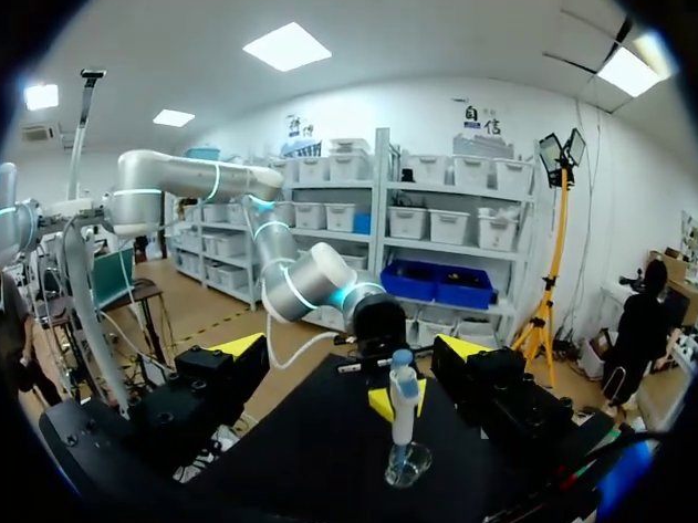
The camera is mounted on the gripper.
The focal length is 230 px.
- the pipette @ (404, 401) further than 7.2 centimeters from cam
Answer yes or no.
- yes
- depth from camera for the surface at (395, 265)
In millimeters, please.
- 2076 millimeters
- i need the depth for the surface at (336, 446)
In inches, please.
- 13.4 inches
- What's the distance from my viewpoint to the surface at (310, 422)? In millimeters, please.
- 397 millimeters
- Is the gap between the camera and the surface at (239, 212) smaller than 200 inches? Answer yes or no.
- yes
